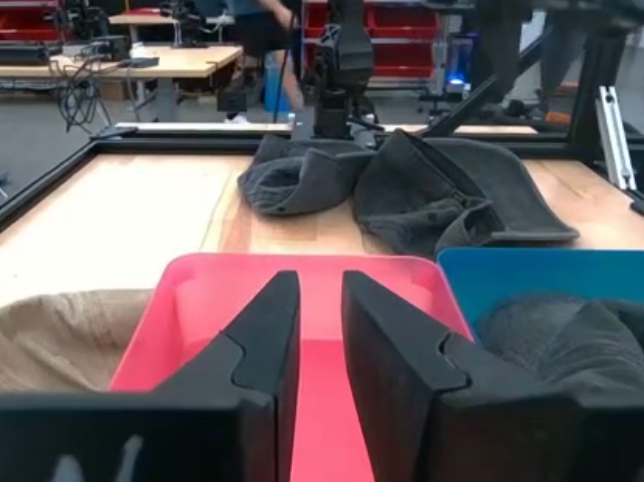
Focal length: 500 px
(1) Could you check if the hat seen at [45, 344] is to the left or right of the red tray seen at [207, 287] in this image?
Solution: Left.
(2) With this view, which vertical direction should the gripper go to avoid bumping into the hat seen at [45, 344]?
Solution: Up.
